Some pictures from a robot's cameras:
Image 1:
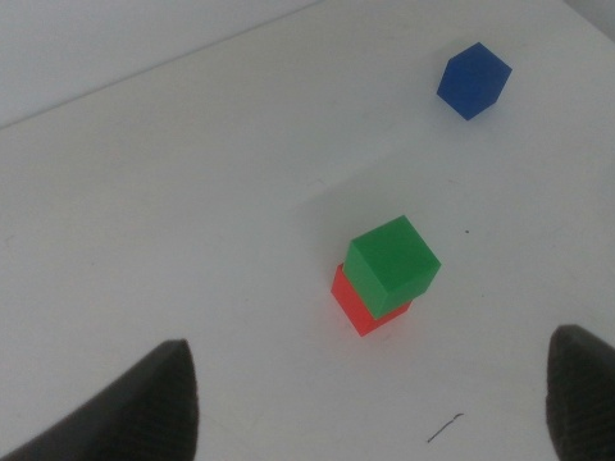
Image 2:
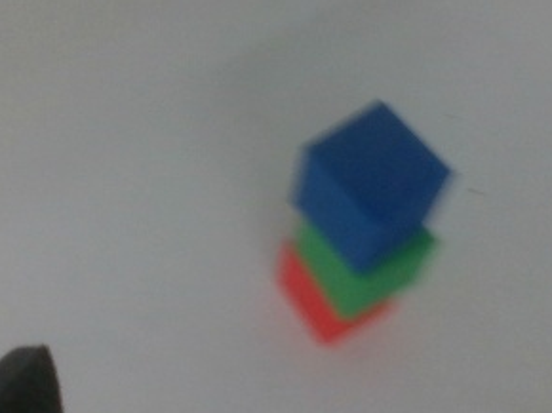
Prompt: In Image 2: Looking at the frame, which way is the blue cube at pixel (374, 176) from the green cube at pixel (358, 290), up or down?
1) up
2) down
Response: 1

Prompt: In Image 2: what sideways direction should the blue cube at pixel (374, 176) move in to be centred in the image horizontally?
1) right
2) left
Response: 2

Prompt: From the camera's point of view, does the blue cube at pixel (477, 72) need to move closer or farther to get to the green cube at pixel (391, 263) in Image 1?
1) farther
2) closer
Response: 2

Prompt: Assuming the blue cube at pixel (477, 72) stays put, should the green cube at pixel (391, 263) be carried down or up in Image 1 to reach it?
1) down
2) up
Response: 2

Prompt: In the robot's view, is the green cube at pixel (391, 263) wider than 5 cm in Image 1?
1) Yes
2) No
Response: 1

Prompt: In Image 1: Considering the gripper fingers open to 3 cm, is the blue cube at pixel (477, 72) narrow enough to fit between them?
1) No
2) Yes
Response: 1

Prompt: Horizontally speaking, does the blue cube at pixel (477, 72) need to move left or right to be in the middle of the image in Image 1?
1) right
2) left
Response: 2

